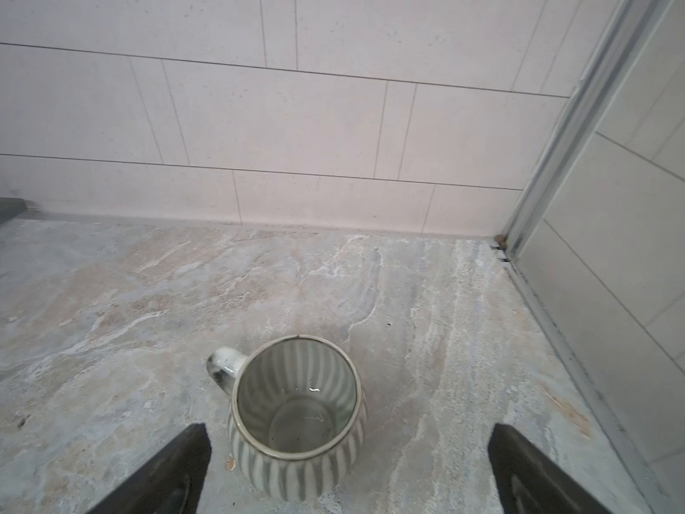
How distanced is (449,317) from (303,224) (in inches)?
10.73

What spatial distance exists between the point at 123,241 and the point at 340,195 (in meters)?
0.314

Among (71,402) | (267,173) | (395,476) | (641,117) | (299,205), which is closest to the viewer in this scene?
(395,476)

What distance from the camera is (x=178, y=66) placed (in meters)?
0.366

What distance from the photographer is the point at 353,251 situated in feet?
1.405

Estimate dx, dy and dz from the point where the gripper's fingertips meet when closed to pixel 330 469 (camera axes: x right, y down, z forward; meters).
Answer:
(-0.007, 0.067, 0.082)

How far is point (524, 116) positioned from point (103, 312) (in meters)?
0.563

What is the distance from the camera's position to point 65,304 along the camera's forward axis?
326 millimetres

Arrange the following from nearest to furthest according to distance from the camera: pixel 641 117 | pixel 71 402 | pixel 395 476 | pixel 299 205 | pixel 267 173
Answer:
pixel 395 476 → pixel 71 402 → pixel 641 117 → pixel 267 173 → pixel 299 205

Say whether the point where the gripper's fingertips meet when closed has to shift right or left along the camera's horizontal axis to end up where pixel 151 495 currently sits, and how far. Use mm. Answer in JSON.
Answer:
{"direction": "left", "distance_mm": 44}

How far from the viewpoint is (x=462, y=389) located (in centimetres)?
27.8

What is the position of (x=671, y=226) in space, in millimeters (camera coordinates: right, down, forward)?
(317, -27, 275)

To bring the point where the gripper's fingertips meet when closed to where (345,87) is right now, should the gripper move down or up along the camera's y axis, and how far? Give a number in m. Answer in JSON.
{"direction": "up", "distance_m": 0.256}

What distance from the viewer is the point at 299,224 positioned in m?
0.493

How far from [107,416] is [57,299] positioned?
0.567 feet

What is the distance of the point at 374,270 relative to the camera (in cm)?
39.9

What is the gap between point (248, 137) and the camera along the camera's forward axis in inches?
16.26

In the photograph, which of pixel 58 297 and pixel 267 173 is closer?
pixel 58 297

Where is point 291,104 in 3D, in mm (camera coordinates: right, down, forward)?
(-67, -184, 390)

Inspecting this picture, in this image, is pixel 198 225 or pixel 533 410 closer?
pixel 533 410

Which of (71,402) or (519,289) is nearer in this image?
(71,402)

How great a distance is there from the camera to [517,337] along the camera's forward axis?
1.075 ft

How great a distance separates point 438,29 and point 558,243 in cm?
30.7

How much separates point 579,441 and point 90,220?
65.5cm

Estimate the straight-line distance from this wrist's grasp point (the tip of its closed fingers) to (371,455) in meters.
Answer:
0.173

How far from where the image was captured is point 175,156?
0.426 metres

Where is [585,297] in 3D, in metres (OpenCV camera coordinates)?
(0.308, 0.049, 0.357)
